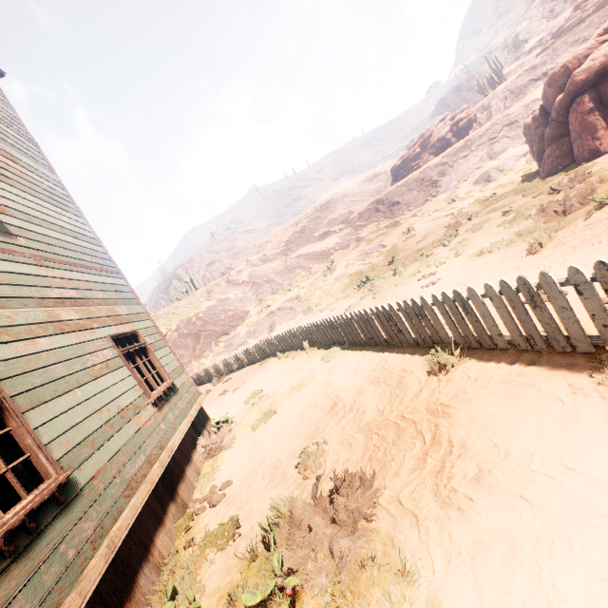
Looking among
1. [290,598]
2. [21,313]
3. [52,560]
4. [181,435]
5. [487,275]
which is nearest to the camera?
[290,598]

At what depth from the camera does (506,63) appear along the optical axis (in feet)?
208

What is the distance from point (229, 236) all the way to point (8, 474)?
6851 cm

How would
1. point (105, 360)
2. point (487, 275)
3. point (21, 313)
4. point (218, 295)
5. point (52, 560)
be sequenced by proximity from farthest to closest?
1. point (218, 295)
2. point (487, 275)
3. point (105, 360)
4. point (21, 313)
5. point (52, 560)

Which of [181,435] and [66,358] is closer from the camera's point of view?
[66,358]

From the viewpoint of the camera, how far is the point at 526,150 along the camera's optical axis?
95.7 ft

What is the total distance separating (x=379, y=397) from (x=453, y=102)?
3249 inches

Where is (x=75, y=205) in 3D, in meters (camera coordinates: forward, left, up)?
(8.05, 6.05, 2.60)

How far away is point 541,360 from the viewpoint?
365cm

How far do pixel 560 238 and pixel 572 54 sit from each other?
53.4ft

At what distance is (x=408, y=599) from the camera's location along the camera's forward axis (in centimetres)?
212

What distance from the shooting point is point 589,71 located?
13.2 meters

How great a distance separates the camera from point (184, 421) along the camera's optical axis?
21.7ft

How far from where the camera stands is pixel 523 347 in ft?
13.1

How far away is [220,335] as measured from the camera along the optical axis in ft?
85.9

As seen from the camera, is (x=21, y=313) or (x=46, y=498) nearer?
(x=46, y=498)

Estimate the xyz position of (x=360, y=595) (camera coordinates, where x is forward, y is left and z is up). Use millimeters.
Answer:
(2328, -433, -2230)

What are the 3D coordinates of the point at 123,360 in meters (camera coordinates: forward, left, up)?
(5.82, 3.45, -1.08)

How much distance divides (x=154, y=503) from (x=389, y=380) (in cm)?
420

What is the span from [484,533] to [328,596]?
51.6 inches

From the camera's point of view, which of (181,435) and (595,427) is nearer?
(595,427)

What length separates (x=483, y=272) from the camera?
26.4ft

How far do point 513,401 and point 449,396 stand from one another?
82 centimetres
